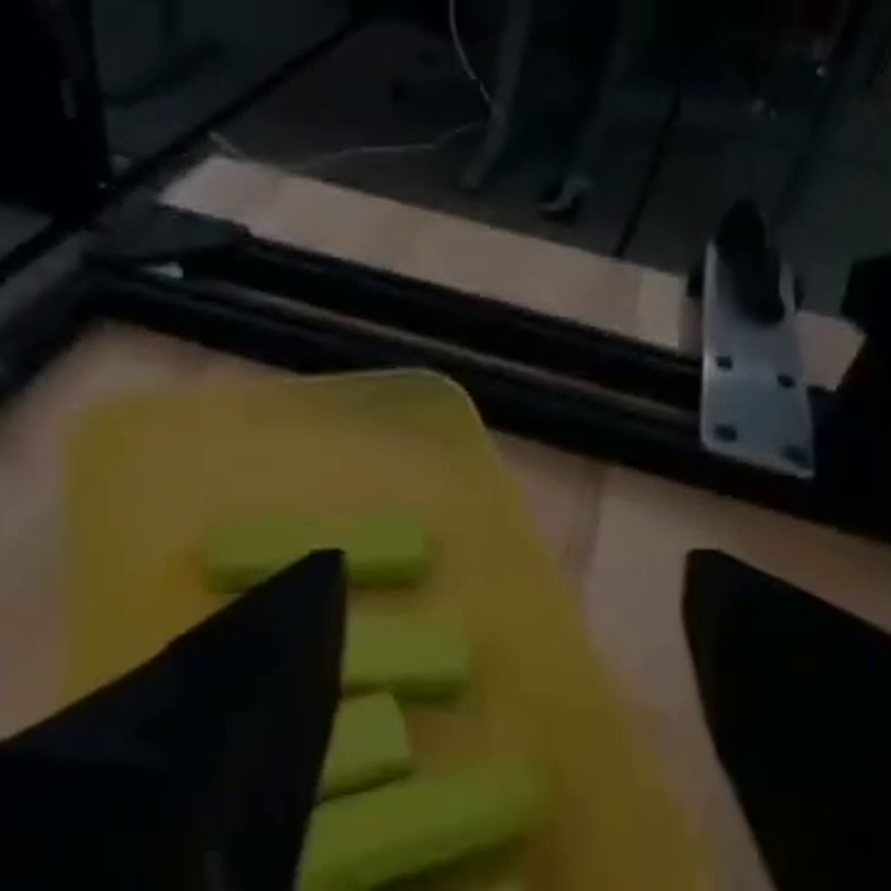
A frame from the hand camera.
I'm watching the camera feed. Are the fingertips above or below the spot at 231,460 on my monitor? below
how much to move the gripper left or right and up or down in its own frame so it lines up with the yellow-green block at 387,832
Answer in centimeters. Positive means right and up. [-2.5, -10.0]
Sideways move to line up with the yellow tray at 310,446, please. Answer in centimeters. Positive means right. -5.7
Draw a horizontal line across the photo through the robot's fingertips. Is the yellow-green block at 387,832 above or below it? below
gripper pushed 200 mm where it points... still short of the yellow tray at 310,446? no
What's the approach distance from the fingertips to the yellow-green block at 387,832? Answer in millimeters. 56
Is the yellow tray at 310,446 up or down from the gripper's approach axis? down
